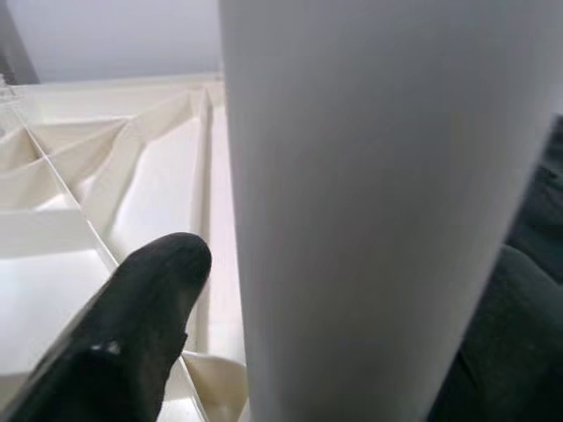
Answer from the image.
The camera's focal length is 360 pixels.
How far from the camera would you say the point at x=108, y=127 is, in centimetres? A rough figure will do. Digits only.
38

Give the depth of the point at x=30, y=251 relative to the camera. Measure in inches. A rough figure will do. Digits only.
8

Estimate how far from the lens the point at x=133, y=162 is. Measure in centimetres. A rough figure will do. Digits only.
32

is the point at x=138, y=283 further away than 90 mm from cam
no

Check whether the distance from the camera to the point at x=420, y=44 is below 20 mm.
no

